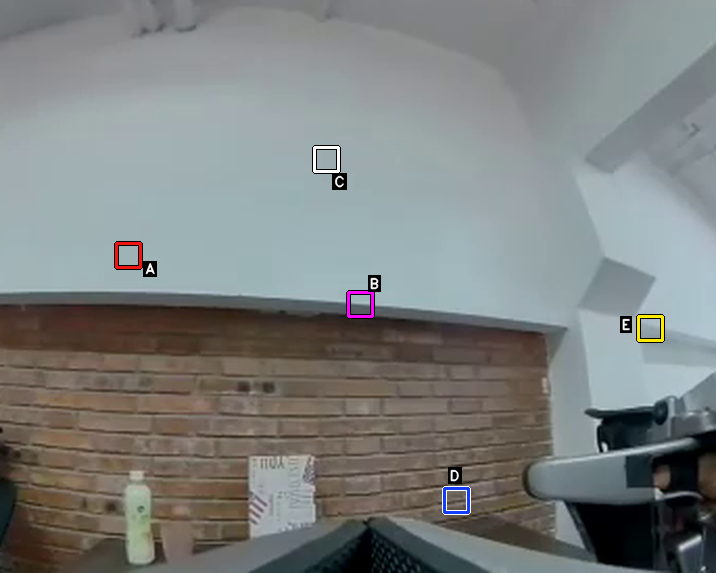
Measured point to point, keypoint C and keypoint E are 1.720 m apart.
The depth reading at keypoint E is 1.258 m.
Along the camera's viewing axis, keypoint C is 1.110 m out.
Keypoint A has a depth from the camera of 0.817 m.
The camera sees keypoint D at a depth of 0.857 m.
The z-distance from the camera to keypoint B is 0.923 m.
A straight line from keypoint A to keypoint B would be 0.690 m long.
